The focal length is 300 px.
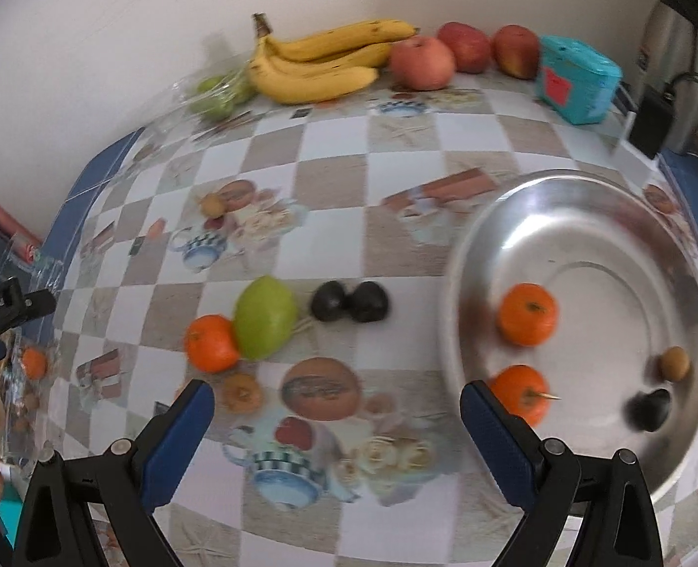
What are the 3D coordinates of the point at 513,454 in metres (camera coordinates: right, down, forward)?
(0.046, 0.046, 0.065)

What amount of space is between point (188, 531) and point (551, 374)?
275 mm

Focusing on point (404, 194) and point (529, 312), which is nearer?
point (529, 312)

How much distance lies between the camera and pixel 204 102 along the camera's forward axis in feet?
1.04

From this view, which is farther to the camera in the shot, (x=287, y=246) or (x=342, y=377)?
(x=287, y=246)

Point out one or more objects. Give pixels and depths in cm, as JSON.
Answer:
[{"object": "checkered tablecloth", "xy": [336, 166], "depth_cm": 25.5}, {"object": "round orange", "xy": [210, 343], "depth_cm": 17.2}, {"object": "smooth green egg-shaped fruit", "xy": [265, 317], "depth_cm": 17.2}, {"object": "shiny metal bowl", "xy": [578, 195], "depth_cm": 17.2}]

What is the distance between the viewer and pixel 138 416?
0.627 feet

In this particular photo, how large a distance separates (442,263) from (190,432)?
17.5 cm

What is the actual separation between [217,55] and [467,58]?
15.06 inches

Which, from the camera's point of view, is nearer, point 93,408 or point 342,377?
point 342,377

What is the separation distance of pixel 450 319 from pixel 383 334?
0.05 metres

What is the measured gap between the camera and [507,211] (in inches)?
6.96

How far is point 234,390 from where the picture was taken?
0.540ft

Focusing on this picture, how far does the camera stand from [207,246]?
9.88 inches

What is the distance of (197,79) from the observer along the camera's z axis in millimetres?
381

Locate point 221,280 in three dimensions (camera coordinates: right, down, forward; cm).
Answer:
(-10.3, -0.3, 23.0)

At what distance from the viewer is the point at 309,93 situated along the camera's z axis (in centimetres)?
30.0

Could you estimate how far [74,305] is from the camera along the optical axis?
0.28 metres
